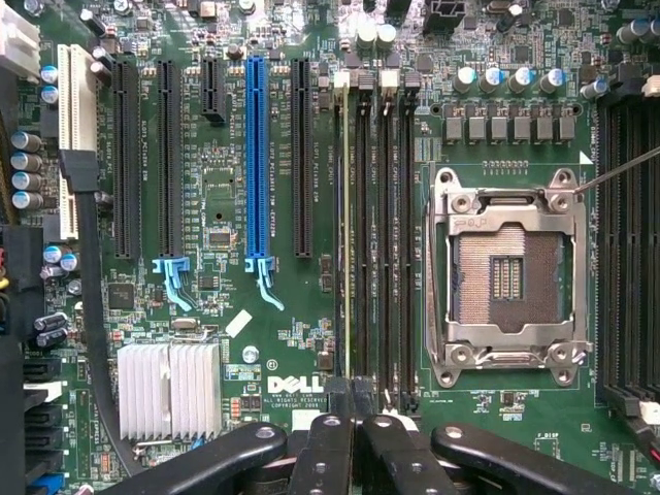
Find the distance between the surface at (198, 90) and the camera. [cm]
approx. 19.0 cm
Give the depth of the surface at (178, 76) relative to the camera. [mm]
approx. 187 mm
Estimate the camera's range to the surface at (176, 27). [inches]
approx. 7.5 in
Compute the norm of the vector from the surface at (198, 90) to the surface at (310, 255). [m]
approx. 0.095 m
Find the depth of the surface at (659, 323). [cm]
approx. 18.9 cm
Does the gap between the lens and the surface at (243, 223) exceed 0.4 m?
no
